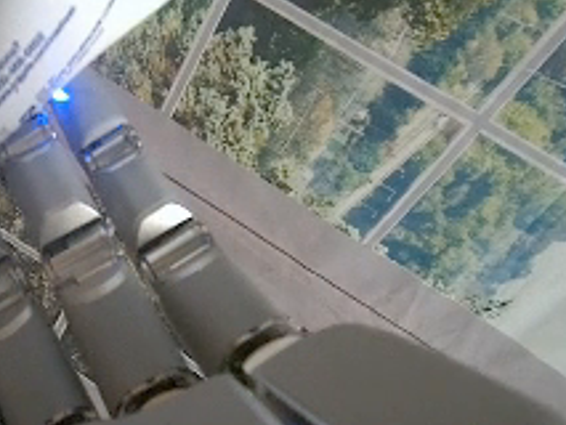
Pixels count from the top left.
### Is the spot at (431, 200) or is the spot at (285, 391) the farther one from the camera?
I think the spot at (431, 200).

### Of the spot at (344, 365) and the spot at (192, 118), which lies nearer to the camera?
The spot at (344, 365), I think.

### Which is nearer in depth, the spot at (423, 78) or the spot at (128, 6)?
Closer: the spot at (128, 6)

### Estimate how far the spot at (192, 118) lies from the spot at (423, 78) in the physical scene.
They're about 0.169 metres apart.

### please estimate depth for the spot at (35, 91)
Looks like 0.111 metres.

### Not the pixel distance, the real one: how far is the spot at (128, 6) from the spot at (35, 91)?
Just about 0.023 metres.

